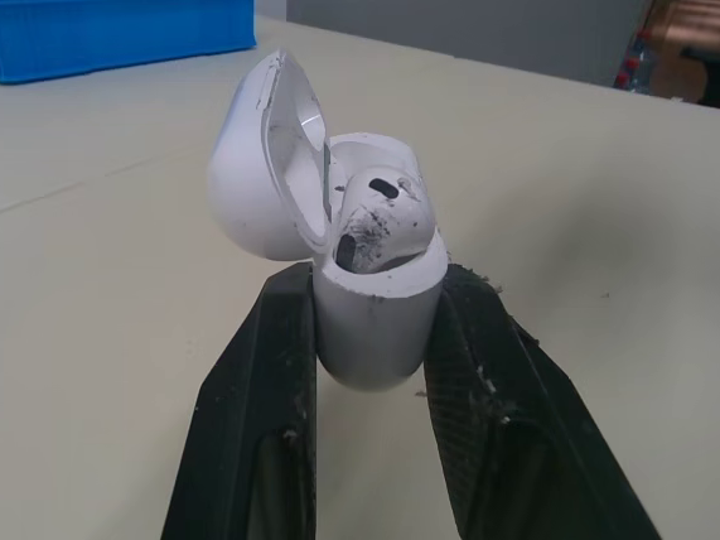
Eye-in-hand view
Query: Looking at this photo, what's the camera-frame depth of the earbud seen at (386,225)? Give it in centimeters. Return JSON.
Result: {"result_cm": 6.9}
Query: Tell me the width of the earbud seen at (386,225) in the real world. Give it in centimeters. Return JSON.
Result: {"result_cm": 1.4}
